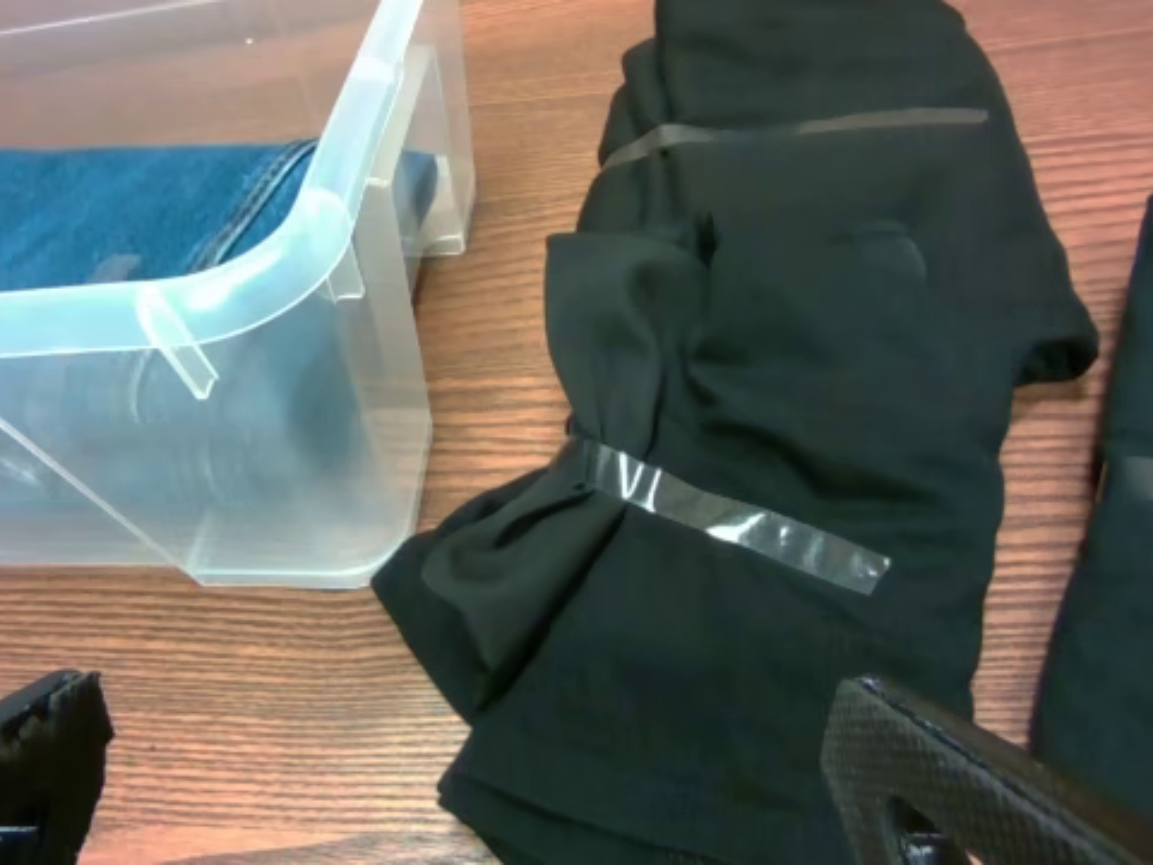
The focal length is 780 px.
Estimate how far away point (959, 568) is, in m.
0.201
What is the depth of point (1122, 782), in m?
0.171
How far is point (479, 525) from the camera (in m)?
0.217
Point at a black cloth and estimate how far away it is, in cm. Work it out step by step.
Location: (813, 301)
Edges: (550, 348), (990, 558)
Size in pixels = √((990 − 550)² + (558 − 348)²) = 488 px
True size ≈ 13.1 cm
Depth = focal length × true size / size in pixels = 780 × 13.1 / 488 = 20.9 cm
